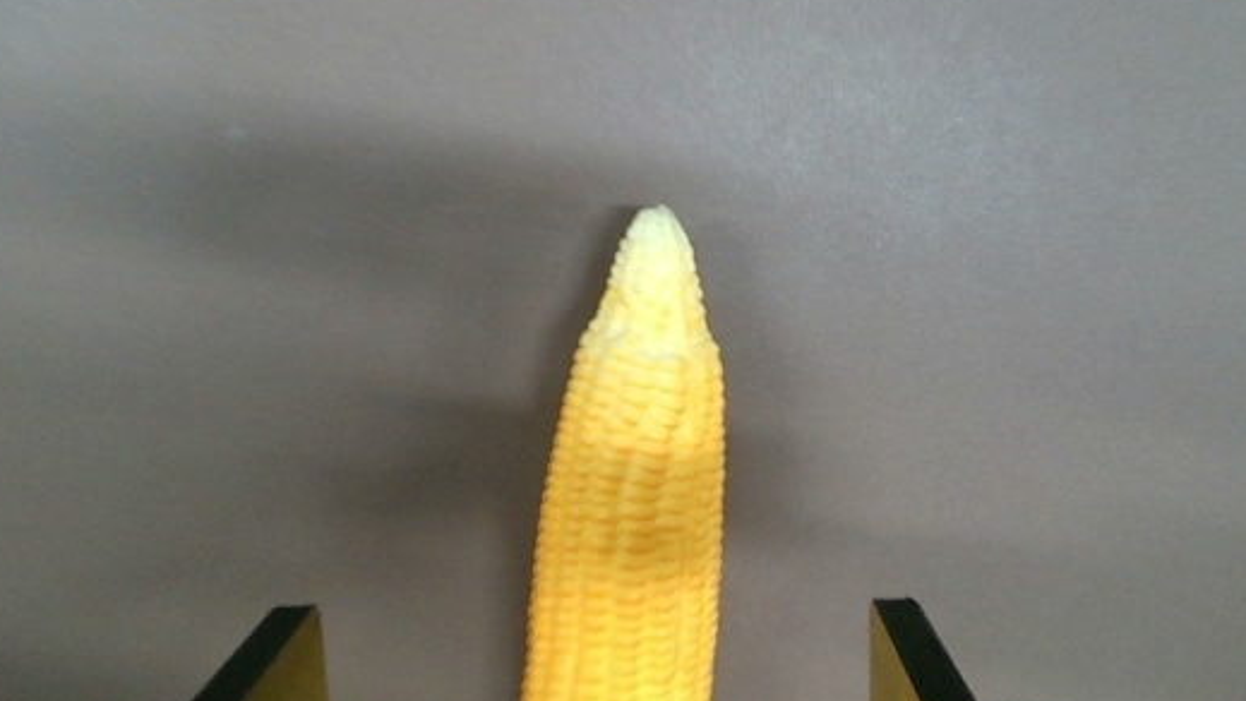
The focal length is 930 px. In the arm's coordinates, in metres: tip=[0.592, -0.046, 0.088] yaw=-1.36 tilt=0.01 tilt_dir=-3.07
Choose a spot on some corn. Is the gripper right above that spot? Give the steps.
Corn: at (625, 565)
Where the gripper would land: (610, 526)
Error right in the image ≈ 0.003 m
Error up in the image ≈ -0.008 m
Image right, in the arm's axes = (cos(yaw), sin(yaw)) = (cos(-1.36), sin(-1.36)) = (0.209, -0.978)
Image up, in the arm's axes = (-sin(yaw), cos(yaw)) = (0.978, 0.209)
Move = error right × image right + error up × image up = 0.003 × (0.209, -0.978) + (-0.008) × (0.978, 0.209) = (-0.007, -0.005) m
New position = tip + move = (0.592, -0.046) + (-0.007, -0.005) = (0.585, -0.051) m
Length of the move = √((-0.007)² + (-0.005)²) = 0.009 m
Lined up (within 0.02 m)? 0.009 < 0.02, so yes
